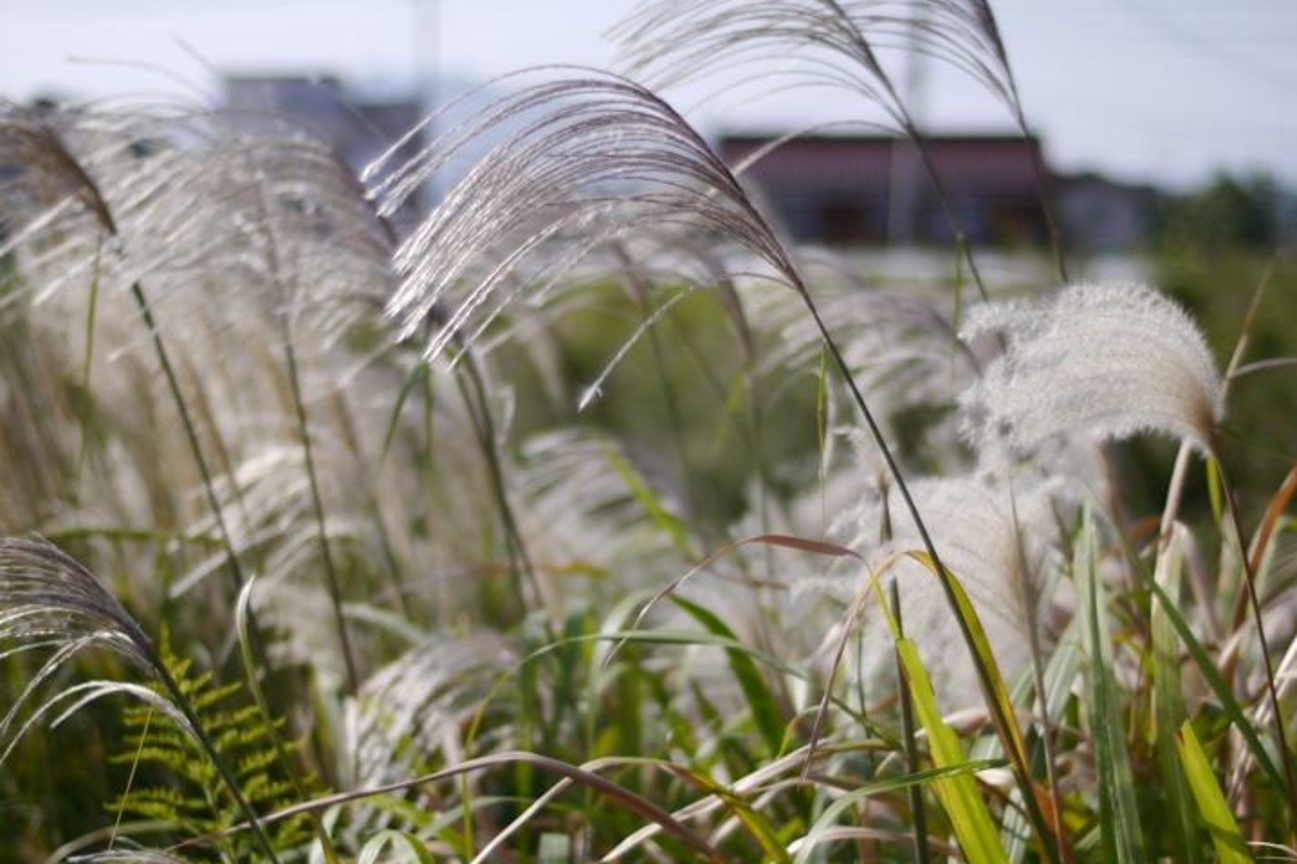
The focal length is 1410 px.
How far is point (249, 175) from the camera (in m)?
1.398
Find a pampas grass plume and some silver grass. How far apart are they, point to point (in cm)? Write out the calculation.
Pampas grass plume: at (1092, 368), depth ≈ 103.0 cm
Silver grass: at (558, 195), depth ≈ 89.9 cm
Gap in the image plane ≈ 39.3 cm
Depth gap = 103.0 − 89.9 = 13.1 cm
Distance = √(gap in the image plane² + depth gap²) = √(39.3² + 13.1²) = 41.4 cm
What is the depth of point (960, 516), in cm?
114.4
